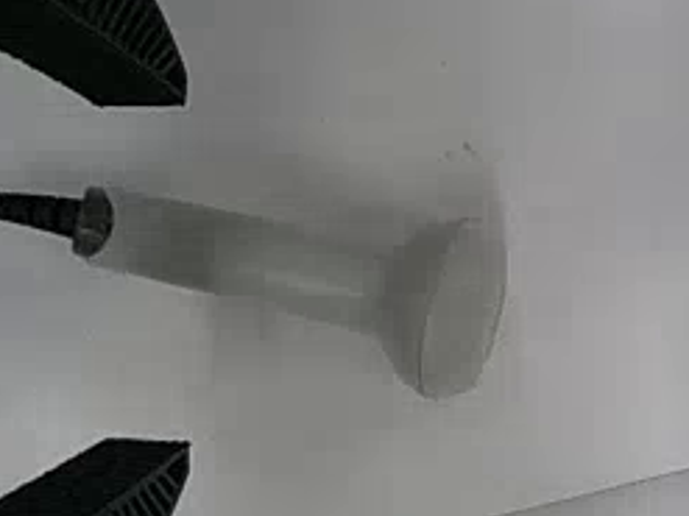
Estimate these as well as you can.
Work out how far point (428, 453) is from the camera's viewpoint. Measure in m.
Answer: Looking through the camera, point (428, 453) is about 0.275 metres away.
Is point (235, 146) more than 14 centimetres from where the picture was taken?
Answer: yes
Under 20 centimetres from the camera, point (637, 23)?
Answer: no
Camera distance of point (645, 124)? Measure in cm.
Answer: From the viewpoint of this photo, point (645, 124) is 28.7 centimetres away.
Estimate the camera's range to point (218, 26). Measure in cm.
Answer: The distance from the camera to point (218, 26) is 25.7 centimetres.
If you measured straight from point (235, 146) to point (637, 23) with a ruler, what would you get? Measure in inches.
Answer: Measured point to point, point (235, 146) and point (637, 23) are 8.0 inches apart.
